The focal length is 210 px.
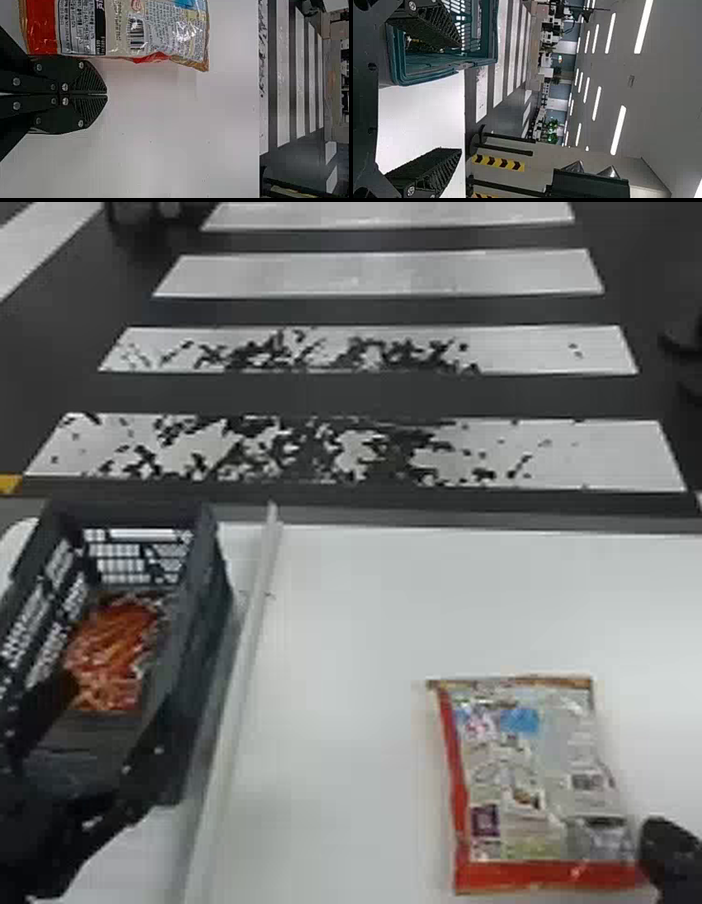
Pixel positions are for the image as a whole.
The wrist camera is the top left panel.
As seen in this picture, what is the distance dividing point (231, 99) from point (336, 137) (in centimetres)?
627.6

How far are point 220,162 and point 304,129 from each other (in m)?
4.17

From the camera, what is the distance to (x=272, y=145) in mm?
2656

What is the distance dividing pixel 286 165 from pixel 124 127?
3448 mm

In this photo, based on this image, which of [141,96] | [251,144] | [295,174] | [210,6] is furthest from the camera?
[295,174]

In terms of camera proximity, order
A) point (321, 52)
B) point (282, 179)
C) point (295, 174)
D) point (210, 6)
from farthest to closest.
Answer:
1. point (321, 52)
2. point (295, 174)
3. point (282, 179)
4. point (210, 6)

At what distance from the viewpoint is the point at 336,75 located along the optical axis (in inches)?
238.21

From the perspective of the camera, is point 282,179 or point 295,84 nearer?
point 282,179

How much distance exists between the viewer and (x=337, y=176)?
6.87 meters

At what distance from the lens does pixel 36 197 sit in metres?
0.18

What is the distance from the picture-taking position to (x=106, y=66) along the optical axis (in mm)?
224

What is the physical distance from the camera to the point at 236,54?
1.402 feet

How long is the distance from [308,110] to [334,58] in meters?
3.02

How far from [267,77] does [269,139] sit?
778 mm

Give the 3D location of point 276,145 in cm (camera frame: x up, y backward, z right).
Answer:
(-61.4, -275.2, 133.2)

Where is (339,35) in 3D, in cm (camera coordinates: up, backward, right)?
(163.4, -534.6, 428.2)

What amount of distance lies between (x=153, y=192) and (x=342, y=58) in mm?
9189

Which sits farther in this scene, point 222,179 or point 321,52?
point 321,52

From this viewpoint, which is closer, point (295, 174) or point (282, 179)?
point (282, 179)

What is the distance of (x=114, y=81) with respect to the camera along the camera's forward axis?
0.23 meters

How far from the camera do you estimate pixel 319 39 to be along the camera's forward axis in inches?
197.98

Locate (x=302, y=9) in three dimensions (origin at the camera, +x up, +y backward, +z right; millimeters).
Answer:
(1686, -3849, 2406)

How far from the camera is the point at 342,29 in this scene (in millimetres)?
5246
